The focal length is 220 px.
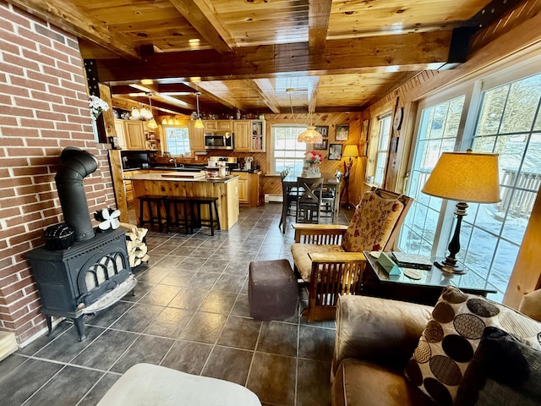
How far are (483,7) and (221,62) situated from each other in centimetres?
216

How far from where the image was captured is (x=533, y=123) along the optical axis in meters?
1.30

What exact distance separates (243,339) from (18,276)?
64.6 inches

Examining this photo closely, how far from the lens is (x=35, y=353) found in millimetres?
1498

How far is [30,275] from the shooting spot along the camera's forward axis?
158cm

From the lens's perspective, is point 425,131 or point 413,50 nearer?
point 413,50

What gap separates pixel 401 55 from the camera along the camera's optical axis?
1962mm

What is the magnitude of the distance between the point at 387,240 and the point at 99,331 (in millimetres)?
2336

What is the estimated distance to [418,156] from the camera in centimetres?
264

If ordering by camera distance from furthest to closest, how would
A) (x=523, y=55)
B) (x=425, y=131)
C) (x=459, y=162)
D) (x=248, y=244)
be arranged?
(x=248, y=244)
(x=425, y=131)
(x=523, y=55)
(x=459, y=162)

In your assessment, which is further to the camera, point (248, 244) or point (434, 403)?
point (248, 244)

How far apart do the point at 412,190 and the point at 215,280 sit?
2600 mm

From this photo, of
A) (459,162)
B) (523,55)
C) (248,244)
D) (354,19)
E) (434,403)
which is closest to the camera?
(434,403)

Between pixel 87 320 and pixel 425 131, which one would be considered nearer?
pixel 87 320

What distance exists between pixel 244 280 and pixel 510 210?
2.23m

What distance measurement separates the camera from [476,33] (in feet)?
5.70

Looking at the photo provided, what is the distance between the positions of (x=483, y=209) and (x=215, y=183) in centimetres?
328

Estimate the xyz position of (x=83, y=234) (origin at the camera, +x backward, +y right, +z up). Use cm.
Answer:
(-160, -138, -23)

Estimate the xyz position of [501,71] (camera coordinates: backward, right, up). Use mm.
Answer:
(-1534, 1634, 929)

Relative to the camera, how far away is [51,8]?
4.88ft

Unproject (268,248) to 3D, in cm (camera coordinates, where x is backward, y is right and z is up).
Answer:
(-316, -3, -66)

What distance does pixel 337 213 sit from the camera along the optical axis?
4.45 meters

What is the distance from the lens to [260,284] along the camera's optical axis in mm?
1707
